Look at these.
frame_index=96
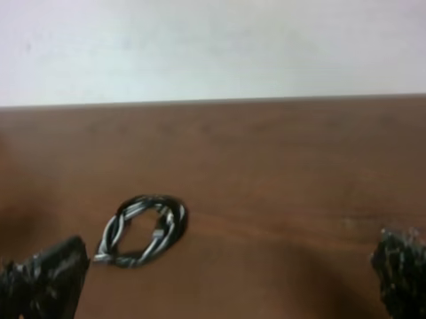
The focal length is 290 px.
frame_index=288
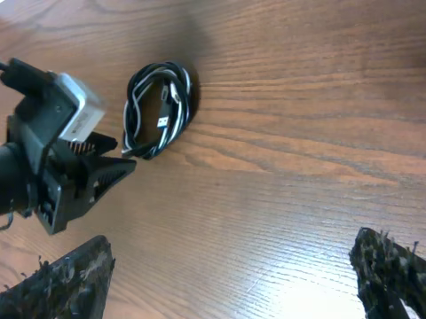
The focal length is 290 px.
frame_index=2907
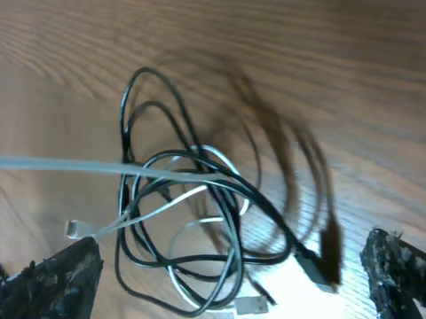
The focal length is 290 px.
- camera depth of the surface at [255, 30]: 0.217 m
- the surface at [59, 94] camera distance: 0.401 m
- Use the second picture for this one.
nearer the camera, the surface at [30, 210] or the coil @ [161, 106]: The surface at [30, 210]
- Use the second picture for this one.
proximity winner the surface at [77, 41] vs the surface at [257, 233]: The surface at [257, 233]
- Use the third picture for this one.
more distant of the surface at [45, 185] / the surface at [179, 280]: The surface at [45, 185]
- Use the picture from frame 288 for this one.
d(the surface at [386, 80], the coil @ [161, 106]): 0.242 m
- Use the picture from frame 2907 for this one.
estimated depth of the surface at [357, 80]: 0.176 m
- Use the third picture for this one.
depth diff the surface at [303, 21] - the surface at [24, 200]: -0.292 m
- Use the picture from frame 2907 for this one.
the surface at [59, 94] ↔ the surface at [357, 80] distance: 0.379 m
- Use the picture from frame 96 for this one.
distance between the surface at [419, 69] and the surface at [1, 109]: 1.094 m
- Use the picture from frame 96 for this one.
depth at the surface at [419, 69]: 0.491 m
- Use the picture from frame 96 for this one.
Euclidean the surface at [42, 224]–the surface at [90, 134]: 0.246 m
